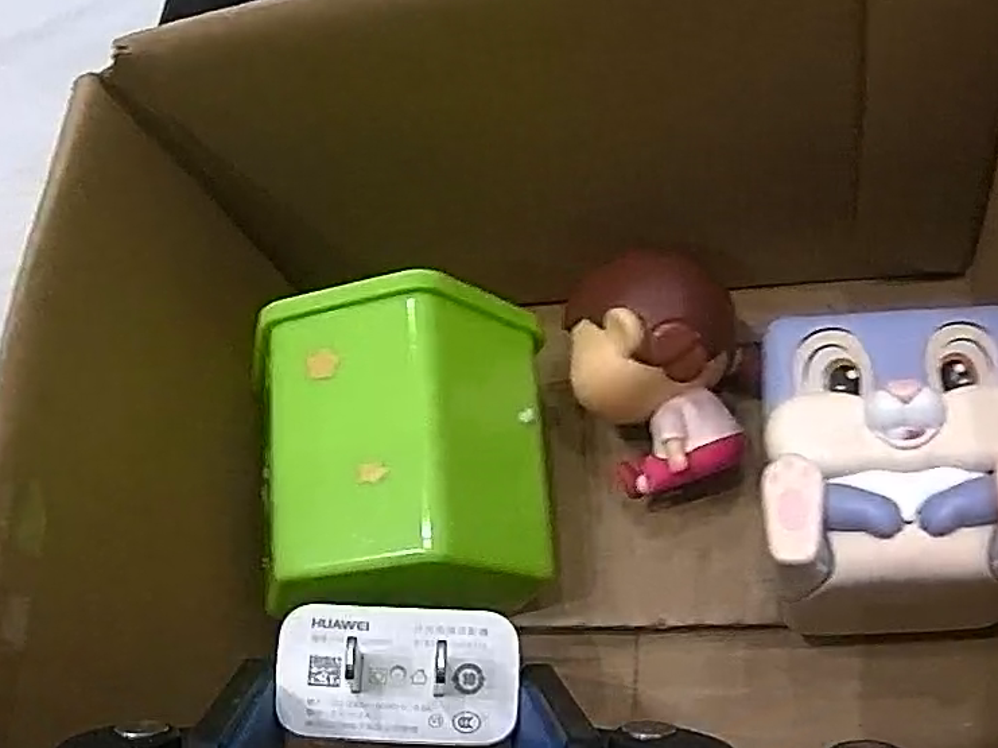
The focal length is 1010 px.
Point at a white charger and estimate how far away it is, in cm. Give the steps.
Location: (397, 681)
Opposite edges: (275, 671), (520, 681)
Size in pixels = sqrt((520 - 275)**2 + (681 - 671)**2) = 245 px
Physical size ~ 3.1 cm
Depth = focal length * physical size / size in pixels = 1010 * 3.1 / 245 = 12.8 cm
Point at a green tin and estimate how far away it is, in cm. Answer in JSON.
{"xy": [404, 445], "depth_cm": 15.7}
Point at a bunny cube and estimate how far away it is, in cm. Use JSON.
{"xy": [896, 458], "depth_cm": 13.3}
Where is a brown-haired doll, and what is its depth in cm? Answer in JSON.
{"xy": [660, 364], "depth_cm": 16.5}
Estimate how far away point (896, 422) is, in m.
0.133
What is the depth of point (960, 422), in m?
0.130
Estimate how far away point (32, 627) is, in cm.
13.8
